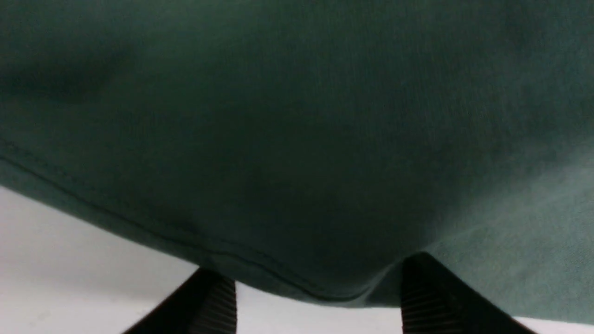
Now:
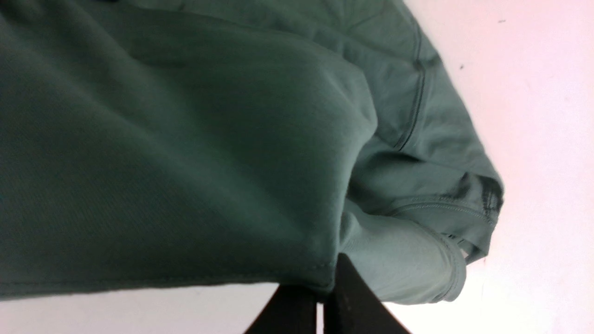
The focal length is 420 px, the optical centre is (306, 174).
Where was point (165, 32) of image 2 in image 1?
out of view
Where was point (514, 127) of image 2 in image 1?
out of view
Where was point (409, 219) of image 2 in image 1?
out of view
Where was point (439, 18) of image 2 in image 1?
out of view
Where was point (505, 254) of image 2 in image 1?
out of view
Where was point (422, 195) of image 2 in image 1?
out of view
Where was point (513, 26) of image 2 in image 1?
out of view
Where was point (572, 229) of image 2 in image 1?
out of view
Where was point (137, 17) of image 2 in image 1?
out of view
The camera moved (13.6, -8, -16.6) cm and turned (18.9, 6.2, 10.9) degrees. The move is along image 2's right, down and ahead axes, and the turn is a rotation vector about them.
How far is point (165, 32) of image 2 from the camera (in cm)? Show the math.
In image 1: out of view, so can't triangulate
Depth by eye ≈ 25.4 cm
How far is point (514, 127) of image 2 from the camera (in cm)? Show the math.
In image 1: out of view, so can't triangulate
Depth by eye ≈ 35.7 cm
